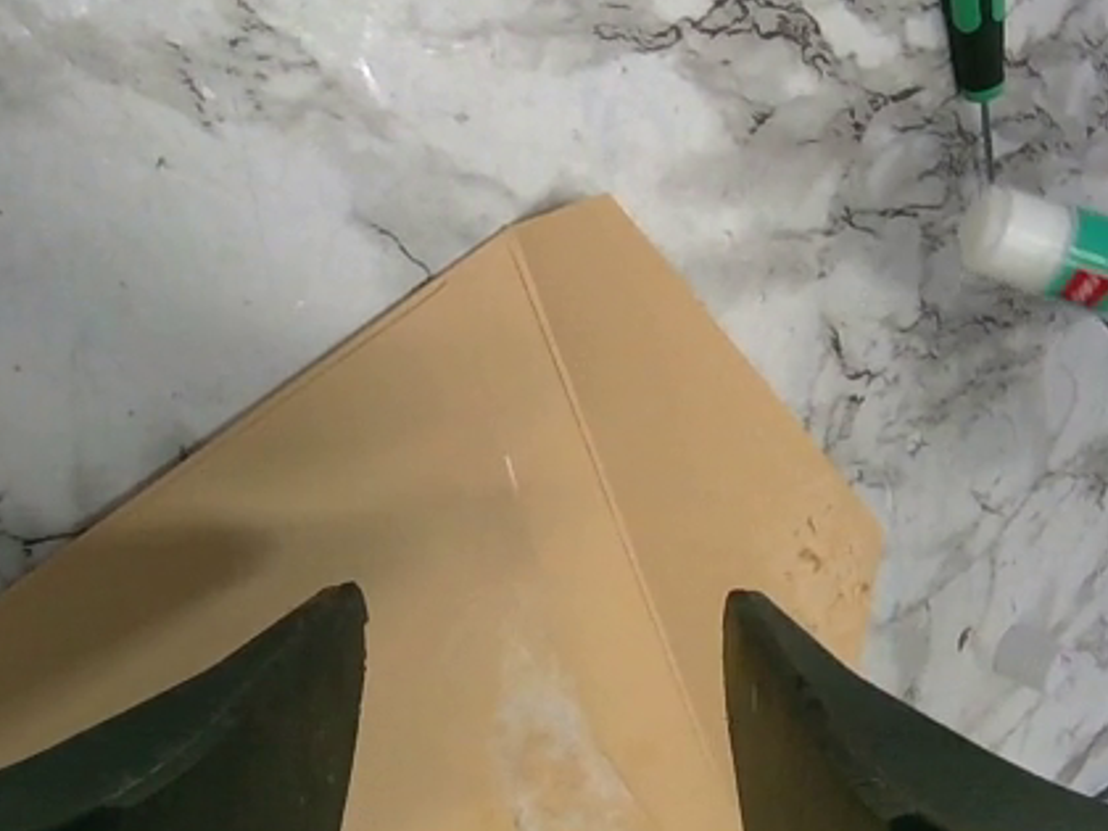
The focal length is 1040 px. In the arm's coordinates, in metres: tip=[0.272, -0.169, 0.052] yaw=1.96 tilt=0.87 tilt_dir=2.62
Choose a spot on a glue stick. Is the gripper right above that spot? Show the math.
Glue stick: pixel (1088, 259)
Going straight down, the gripper lands at: (396, 532)
Gap right in the picture ≈ 0.129 m
Gap up in the picture ≈ 0.038 m
Picture right, in the arm's axes = (cos(yaw), sin(yaw)) = (cos(1.96), sin(1.96)) = (-0.379, 0.925)
Picture up, in the arm's axes = (-sin(yaw), cos(yaw)) = (-0.925, -0.379)
Move = gap right * picture right + gap up * picture up = 0.129 * (-0.379, 0.925) + 0.038 * (-0.925, -0.379) = (-0.084, 0.105) m
New position = tip + move = (0.272, -0.169) + (-0.084, 0.105) = (0.188, -0.064) m
Distance to move = sqrt((-0.084)^2 + 0.105^2) = 0.134 m
Lined up (within 0.02 m)? 0.134 >= 0.02, so no
